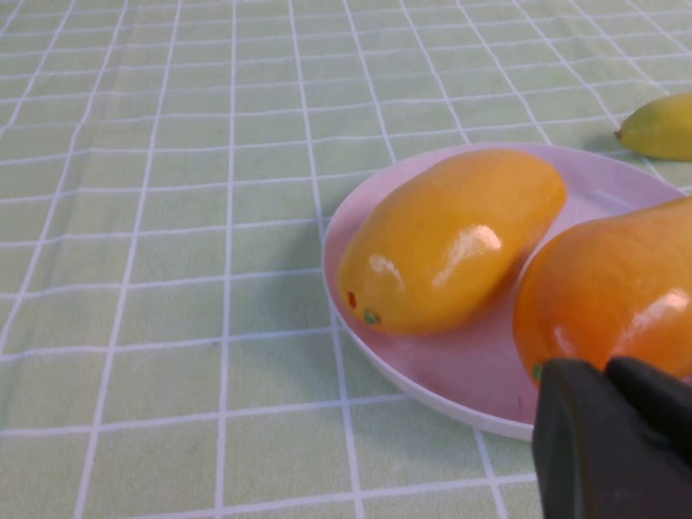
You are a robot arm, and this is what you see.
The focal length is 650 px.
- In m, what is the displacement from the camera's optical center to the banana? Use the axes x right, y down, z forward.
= 0.173, -0.078, 0.364
